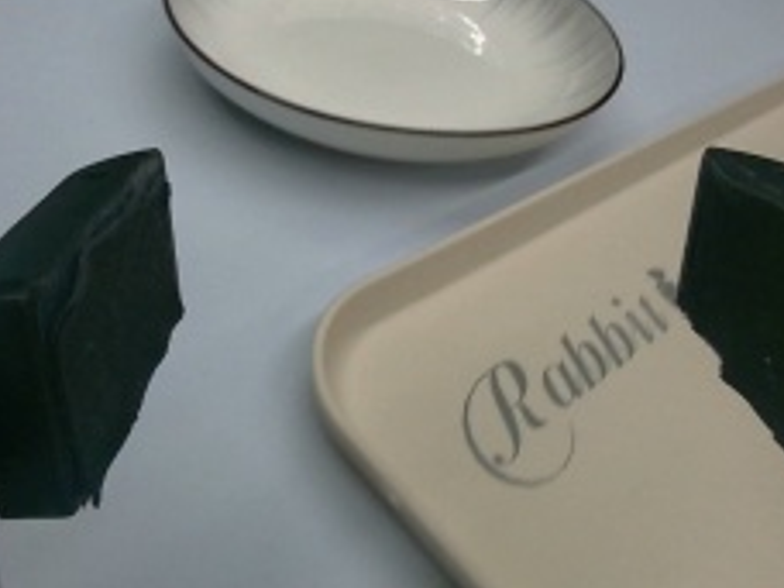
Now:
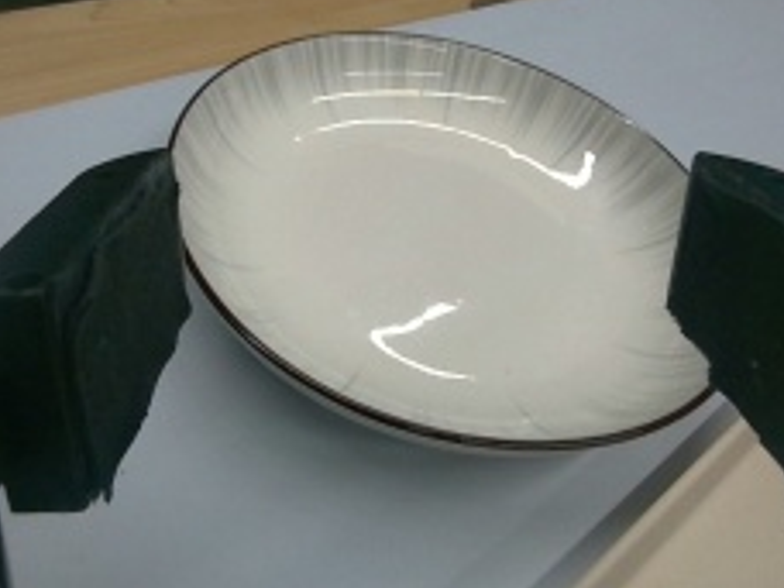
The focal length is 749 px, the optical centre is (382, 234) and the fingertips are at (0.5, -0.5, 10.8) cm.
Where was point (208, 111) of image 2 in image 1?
out of view
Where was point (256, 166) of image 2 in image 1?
[235, 5]
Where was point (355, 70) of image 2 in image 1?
out of view
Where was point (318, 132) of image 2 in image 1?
out of view
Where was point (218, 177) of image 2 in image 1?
[205, 6]
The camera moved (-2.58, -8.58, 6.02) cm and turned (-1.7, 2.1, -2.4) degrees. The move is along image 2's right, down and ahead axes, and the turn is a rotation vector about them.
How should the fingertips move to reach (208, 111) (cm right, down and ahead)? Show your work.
Same point in image 1: out of view, so can't triangulate
Depth by eye: about 23.9 cm
Right of the camera = (x - centre x) * depth / focal length = (208 - 382) * 23.9 / 749 = -5.6 cm
Down from the camera = (y - centre y) * depth / focal length = (111 - 234) * 23.9 / 749 = -3.9 cm
From the fingertips = (right, down, depth) - fingertips = (-5.6, -3.9, 23.9) - (0.5, -0.5, 10.8) = (-6.1, -3.4, 13.1) cm
Between the fingers? no
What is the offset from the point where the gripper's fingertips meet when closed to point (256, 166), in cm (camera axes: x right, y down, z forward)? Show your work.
Same point in image 1: (235, 5)
Lens distortion: small
Without the rotation = (235, 5) rotated by (1.7, -2.1, 2.4) degrees = (215, -28)
Parallax in y = -28 - 166 = -194 px
Pixels from centre = -28 - 234 = -262 px
Depth = (focal length * move down - pixels from centre * move ahead) / parallax = (749 * (-8.58) - (-262) * 6.02) / (-194) = (-6426.42 - (-1577.24)) / (-194) = -4849.18 / (-194) = 25.0 cm
Right of the camera = (x - centre x) * depth / focal length = (256 - 382) * 25.0 / 749 = -4.2 cm
Down from the camera = (y - centre y) * depth / focal length = (166 - 234) * 25.0 / 749 = -2.3 cm
From the fingertips = (right, down, depth) - fingertips = (-4.2, -2.3, 25.0) - (0.5, -0.5, 10.8) = (-4.7, -1.8, 14.2) cm
Between the fingers? no
